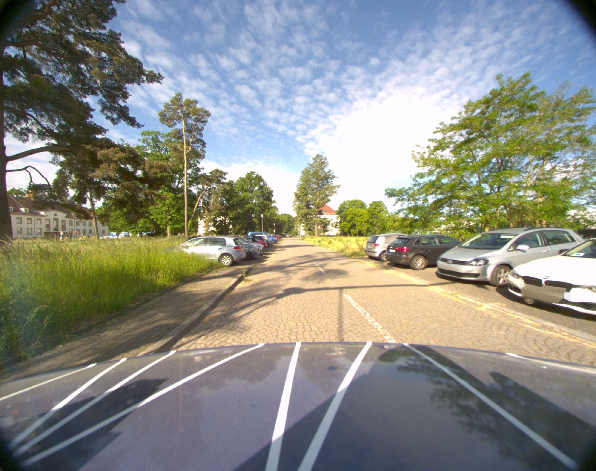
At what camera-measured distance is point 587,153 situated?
12.9 m

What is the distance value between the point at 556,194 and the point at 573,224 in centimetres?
356

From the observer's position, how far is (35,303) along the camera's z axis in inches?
129

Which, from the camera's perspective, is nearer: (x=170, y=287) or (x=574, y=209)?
(x=170, y=287)

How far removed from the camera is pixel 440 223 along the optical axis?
1223 cm

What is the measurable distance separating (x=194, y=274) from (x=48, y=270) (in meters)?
3.63

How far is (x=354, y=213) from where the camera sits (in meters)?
77.8

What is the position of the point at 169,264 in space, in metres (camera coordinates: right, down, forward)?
(-4.20, 0.85, 6.78)

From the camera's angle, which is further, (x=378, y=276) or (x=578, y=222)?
(x=578, y=222)

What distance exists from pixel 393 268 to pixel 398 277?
1836 millimetres

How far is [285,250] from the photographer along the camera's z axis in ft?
69.5

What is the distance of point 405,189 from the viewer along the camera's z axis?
1409 centimetres

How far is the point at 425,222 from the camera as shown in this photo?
12566 mm

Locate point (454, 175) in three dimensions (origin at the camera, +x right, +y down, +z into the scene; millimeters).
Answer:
(9671, -3883, 12999)

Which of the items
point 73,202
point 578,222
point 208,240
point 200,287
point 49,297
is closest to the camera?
point 49,297

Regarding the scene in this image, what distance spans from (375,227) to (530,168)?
172 feet

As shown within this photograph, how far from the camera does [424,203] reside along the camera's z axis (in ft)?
46.3

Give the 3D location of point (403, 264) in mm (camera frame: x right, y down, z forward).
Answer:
(4264, 1101, 8554)

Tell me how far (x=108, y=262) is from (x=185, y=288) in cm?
191

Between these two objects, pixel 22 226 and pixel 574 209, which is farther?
pixel 22 226

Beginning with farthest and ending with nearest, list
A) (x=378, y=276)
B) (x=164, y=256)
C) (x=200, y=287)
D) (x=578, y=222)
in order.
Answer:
(x=578, y=222) > (x=378, y=276) > (x=164, y=256) > (x=200, y=287)

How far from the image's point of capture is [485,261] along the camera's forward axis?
19.0 feet

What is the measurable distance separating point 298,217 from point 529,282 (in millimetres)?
76305
